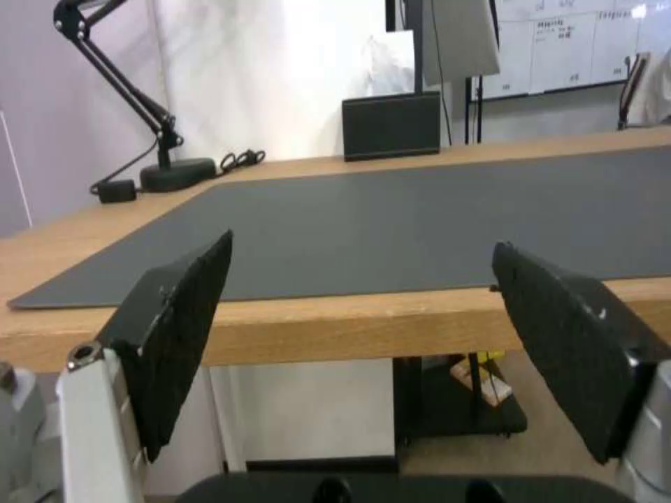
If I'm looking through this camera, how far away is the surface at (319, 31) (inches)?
Roughly 30.3 inches
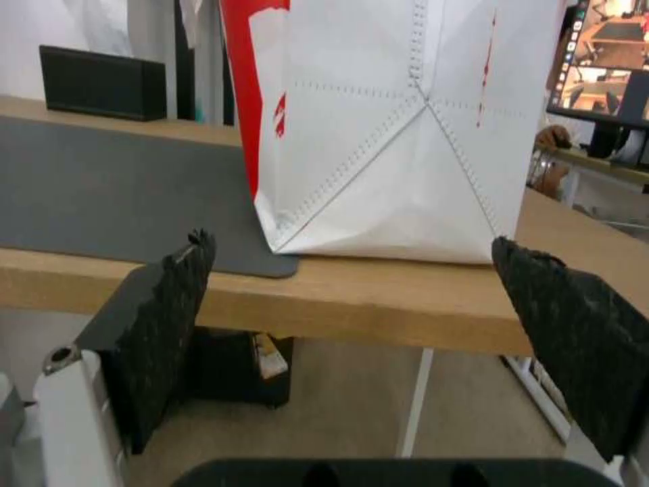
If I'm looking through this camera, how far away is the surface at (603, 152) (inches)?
Roughly 44.5 inches
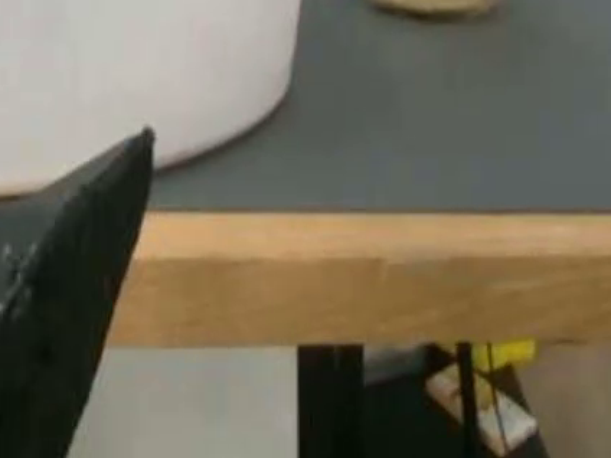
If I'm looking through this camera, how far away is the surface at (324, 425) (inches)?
Roughly 45.1 inches
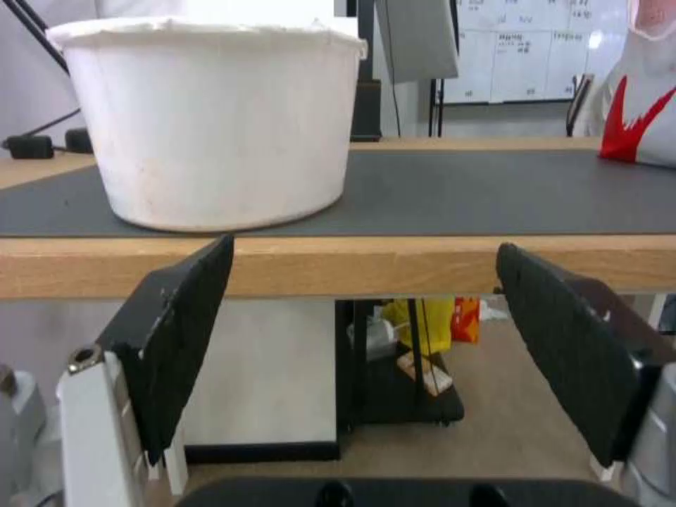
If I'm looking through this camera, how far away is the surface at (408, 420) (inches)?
Roughly 45.1 inches
